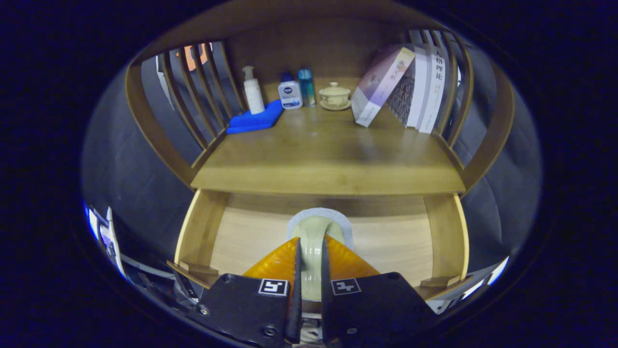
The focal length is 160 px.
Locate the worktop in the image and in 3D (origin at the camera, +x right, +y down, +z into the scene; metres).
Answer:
(329, 160), at (0.025, -0.030, 0.252)

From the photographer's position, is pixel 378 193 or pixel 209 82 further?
pixel 209 82

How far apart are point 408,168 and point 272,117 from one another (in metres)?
0.335

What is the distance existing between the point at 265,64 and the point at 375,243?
0.587 meters

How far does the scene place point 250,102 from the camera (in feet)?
1.237

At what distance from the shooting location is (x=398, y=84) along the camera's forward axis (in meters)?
0.273

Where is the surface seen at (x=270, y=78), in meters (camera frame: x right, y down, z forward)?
(-0.129, -0.337, 0.360)

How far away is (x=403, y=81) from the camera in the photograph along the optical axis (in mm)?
240

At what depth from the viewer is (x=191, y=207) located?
0.761 feet

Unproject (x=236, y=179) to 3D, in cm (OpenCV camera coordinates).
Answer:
(-13.1, 0.6, 24.5)

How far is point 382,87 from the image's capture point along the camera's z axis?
228 millimetres

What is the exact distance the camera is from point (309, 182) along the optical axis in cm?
22.5

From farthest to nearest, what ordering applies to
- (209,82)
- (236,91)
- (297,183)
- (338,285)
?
1. (236,91)
2. (209,82)
3. (297,183)
4. (338,285)

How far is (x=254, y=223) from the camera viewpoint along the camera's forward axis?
0.309 metres

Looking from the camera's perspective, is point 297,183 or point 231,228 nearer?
point 297,183

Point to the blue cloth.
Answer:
(254,121)

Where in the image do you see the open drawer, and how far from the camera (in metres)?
[386,242], 0.255 metres

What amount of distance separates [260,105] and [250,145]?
18.5cm

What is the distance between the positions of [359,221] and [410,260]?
15.4 cm

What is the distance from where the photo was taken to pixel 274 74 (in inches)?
13.74
